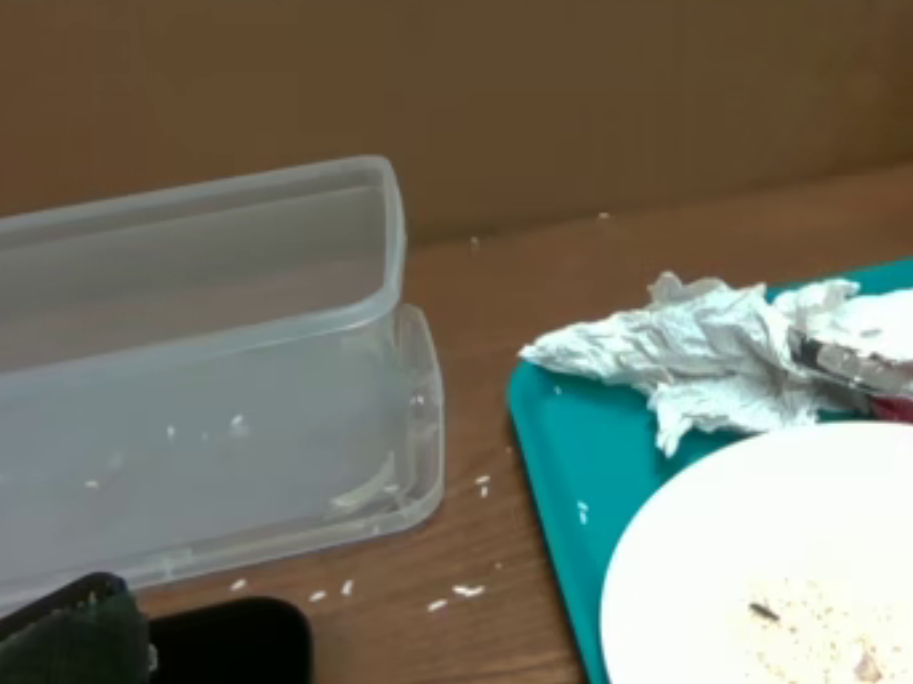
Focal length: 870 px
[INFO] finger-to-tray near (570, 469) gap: 28 cm
